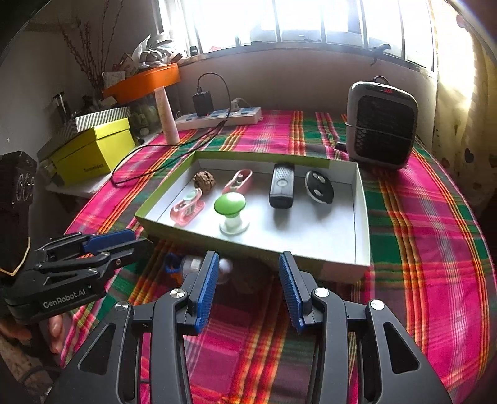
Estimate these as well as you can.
In this photo, of the box at (326,239) and the black remote at (282,183), the one closer to the camera is the box.
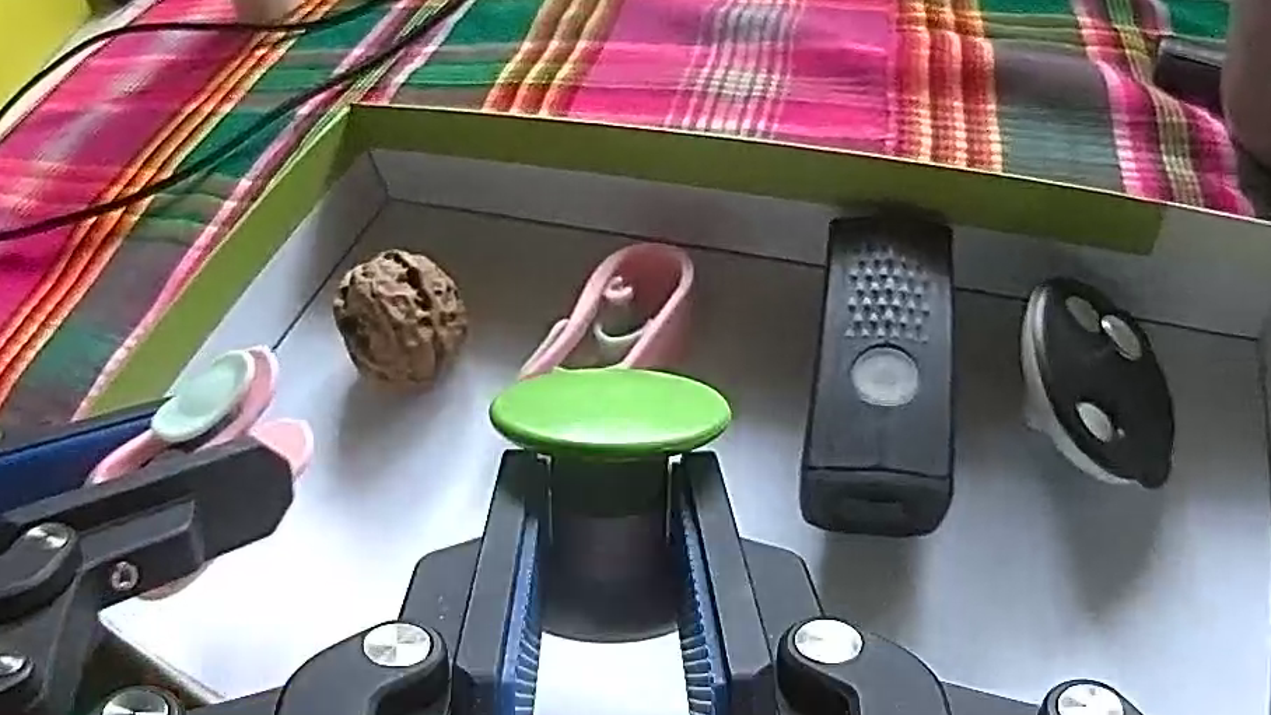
In this photo, of the black remote at (881,412) and the walnut at (398,311), the one closer to the camera is the black remote.
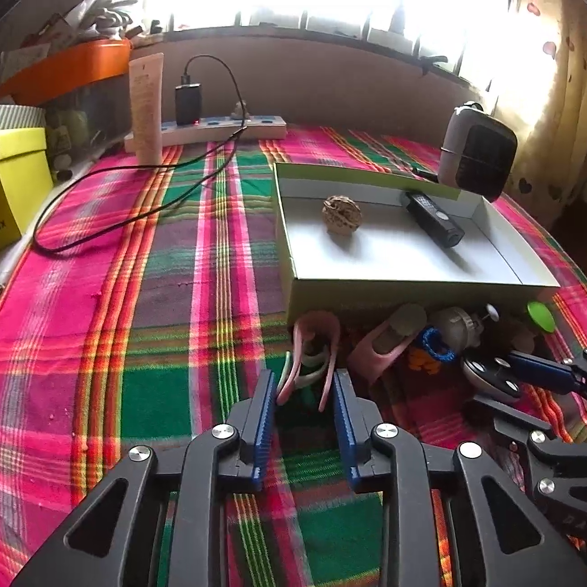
In this photo, of the black remote at (429,216) and the power strip at (213,129), the one closer to the camera is the black remote.
